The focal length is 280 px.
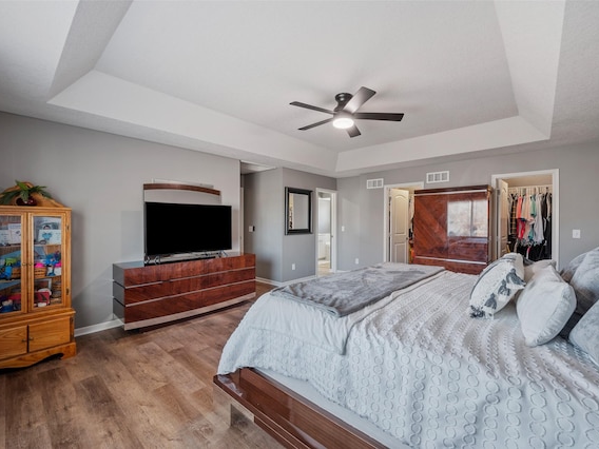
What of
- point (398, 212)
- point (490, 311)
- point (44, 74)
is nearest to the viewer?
point (490, 311)

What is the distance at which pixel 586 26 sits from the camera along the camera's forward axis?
1.43 m

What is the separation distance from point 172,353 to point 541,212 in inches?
236

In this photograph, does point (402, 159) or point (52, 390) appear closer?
point (52, 390)

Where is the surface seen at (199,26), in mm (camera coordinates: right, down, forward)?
(-718, -1430, 2082)

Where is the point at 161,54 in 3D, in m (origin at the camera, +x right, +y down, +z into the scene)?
(-1.15, -1.43, 2.42)

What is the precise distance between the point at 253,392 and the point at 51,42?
2.51m

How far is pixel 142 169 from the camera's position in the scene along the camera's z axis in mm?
3784

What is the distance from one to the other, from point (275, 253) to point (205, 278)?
1879 millimetres

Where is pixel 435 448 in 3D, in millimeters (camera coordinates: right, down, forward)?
(522, 861, 1077)

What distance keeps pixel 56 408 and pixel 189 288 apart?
5.74 ft

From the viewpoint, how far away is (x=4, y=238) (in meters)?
2.60

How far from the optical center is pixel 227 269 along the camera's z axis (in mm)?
4120

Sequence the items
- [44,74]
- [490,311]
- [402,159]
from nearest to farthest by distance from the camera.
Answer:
[490,311] → [44,74] → [402,159]

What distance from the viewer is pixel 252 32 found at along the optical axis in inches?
83.3

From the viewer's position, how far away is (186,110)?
3414 millimetres

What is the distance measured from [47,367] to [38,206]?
4.85 feet

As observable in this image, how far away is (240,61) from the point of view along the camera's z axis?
2.50 m

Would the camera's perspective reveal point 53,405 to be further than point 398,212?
No

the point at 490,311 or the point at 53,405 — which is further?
the point at 53,405

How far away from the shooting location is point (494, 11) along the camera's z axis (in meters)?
1.81

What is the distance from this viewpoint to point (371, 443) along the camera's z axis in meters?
1.26

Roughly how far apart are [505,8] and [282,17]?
1.38m
